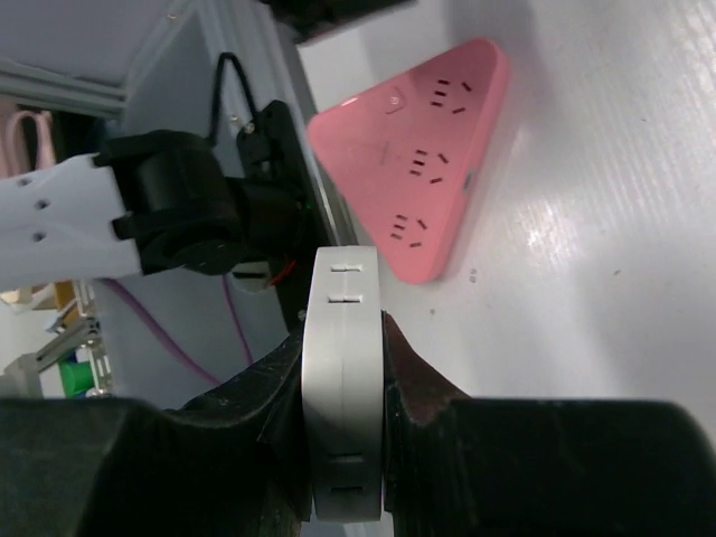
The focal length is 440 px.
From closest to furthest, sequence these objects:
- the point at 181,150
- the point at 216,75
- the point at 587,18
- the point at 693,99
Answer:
1. the point at 693,99
2. the point at 587,18
3. the point at 181,150
4. the point at 216,75

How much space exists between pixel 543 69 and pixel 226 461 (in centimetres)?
27.2

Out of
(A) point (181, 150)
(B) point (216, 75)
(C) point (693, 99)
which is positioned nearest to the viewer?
(C) point (693, 99)

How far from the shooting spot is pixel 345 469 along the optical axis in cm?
9.3

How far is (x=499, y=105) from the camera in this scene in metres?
0.262

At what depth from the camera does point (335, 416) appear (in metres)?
0.087

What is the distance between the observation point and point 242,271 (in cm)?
42.3

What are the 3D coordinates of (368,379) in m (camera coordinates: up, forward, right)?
(-0.023, 0.088, 0.000)

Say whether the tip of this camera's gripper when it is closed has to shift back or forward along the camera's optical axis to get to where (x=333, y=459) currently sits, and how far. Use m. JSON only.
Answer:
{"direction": "back", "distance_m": 0.058}

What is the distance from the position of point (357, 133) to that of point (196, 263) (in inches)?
5.37

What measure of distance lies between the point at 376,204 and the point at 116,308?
0.514m

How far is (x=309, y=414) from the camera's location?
0.089 metres

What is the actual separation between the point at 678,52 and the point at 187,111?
449 mm

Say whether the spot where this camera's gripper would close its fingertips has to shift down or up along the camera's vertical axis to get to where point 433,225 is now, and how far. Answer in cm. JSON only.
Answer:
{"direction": "up", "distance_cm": 4.3}

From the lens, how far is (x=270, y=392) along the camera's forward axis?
0.264ft

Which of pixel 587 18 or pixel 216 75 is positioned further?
pixel 216 75

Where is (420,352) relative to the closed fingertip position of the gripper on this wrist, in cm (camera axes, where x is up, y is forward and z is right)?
(-4.5, 17.2, 4.4)

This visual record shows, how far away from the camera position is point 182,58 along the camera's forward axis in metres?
0.479

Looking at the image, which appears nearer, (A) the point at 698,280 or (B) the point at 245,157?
(A) the point at 698,280

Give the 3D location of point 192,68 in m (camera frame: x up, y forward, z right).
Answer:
(0.213, 0.471, -0.187)

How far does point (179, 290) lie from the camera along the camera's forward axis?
0.520 metres

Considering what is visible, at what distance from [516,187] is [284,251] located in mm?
189

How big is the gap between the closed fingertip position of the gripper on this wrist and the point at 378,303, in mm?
46

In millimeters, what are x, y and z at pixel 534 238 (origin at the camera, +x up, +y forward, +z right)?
(16, 264, 101)

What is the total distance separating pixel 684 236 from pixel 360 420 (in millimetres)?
211

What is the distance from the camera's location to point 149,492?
0.033 metres

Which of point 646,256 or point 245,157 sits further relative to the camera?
point 245,157
